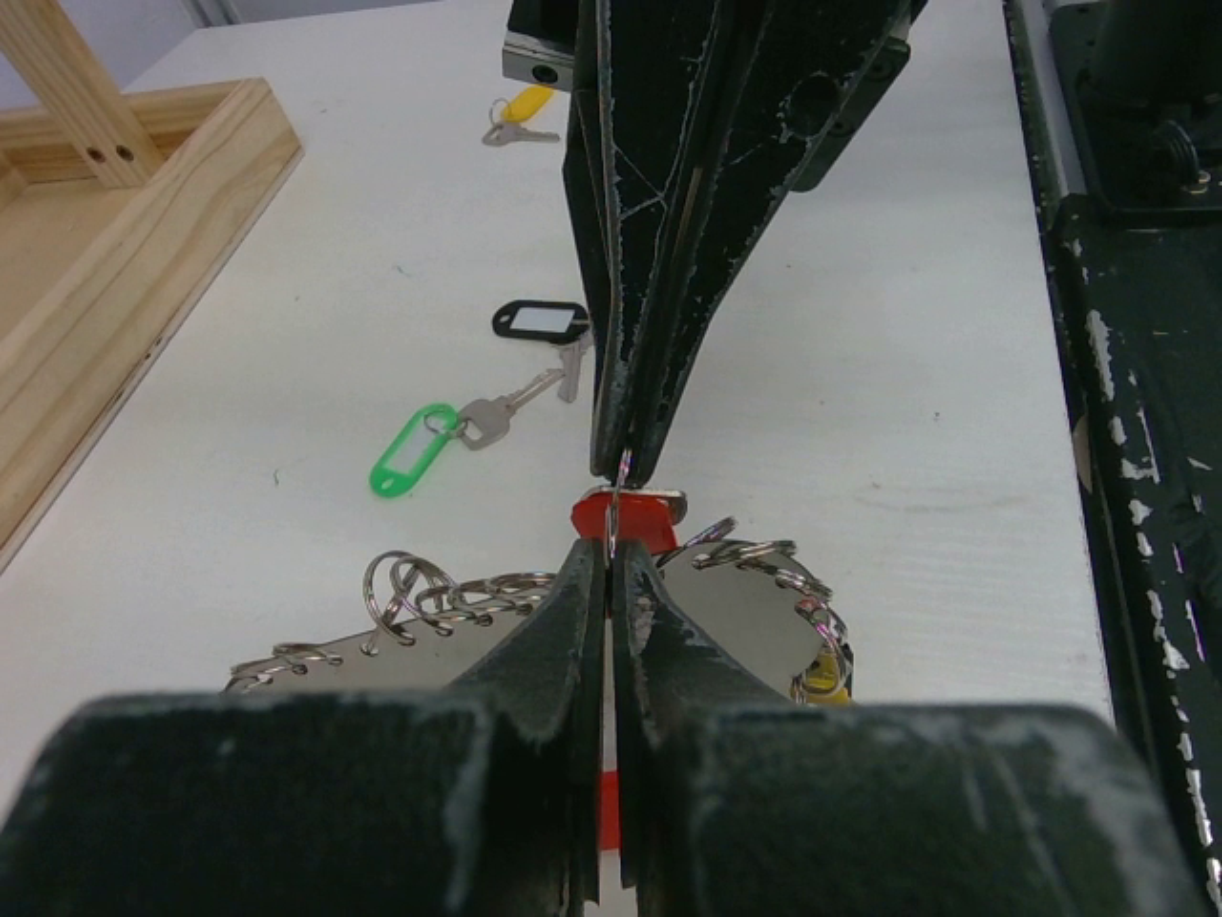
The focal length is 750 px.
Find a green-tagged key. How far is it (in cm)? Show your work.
Position in the image: (430, 428)
Opposite edges: (378, 496), (448, 405)
Apparent span = √((448 − 378)² + (496 − 405)²) = 115 px
True span ≈ 4.9 cm
Depth = focal length × true span / apparent span = 750 × 4.9 / 115 = 32.0 cm
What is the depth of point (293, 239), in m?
0.435
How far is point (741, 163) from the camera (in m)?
0.119
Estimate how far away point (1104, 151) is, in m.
0.335
